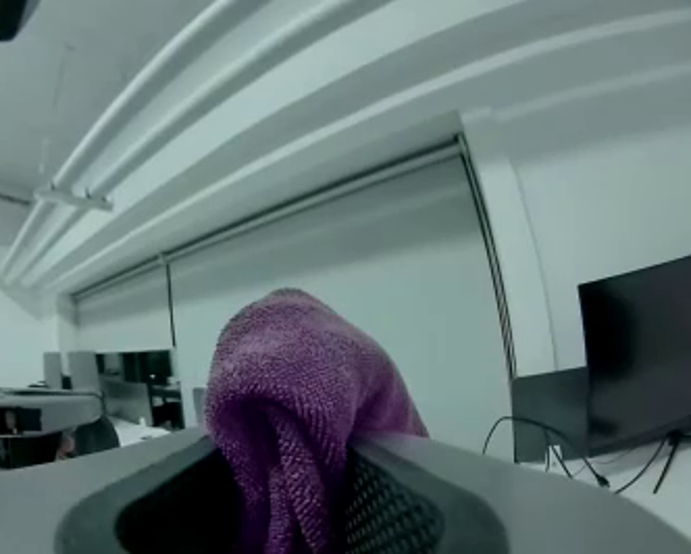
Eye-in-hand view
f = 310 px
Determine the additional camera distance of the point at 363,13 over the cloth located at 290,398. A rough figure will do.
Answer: around 628 millimeters
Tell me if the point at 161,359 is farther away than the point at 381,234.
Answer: yes
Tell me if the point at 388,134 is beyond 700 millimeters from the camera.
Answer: yes
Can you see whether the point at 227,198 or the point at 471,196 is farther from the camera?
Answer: the point at 227,198
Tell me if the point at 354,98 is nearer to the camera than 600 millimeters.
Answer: no
